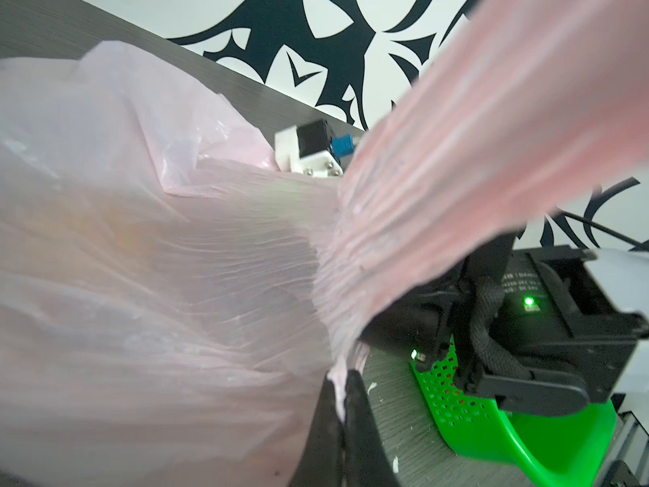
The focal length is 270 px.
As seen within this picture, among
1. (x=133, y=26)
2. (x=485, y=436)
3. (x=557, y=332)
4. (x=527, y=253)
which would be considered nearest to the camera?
(x=557, y=332)

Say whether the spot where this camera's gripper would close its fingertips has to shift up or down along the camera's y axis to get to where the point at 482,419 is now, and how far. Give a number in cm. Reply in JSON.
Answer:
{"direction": "down", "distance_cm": 9.3}

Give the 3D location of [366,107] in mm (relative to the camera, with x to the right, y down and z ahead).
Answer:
(112, -332, 695)

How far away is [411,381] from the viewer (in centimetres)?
31.1

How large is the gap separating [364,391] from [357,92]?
2.276ft

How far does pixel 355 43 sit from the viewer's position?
570 millimetres

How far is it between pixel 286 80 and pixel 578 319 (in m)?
0.61

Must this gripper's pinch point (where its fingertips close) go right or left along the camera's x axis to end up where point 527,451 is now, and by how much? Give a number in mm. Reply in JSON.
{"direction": "right", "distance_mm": 148}

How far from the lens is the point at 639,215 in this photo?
0.56 m

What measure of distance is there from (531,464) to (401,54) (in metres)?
0.71

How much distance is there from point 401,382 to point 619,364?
210mm

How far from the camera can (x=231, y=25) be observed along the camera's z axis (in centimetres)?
47.4

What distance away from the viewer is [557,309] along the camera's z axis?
0.13m

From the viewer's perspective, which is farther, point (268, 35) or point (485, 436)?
point (268, 35)

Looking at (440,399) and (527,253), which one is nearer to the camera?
(527,253)

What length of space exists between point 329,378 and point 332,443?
0.92 inches

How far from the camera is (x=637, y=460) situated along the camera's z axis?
467 mm

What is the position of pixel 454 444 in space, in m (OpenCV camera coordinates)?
(0.131, 0.189, 0.273)

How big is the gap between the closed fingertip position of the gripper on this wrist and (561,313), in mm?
117

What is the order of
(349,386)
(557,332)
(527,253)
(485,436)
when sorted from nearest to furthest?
(349,386) < (557,332) < (527,253) < (485,436)

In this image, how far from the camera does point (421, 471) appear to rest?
10.10 inches

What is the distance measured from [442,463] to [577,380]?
20.6cm

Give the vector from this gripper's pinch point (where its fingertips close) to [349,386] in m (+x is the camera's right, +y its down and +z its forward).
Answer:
(0.004, -0.006, -0.011)

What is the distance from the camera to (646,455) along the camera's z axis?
0.49m

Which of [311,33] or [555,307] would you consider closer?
[555,307]

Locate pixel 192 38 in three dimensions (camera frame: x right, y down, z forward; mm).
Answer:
(-227, -330, 467)

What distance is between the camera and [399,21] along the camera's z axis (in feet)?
1.86
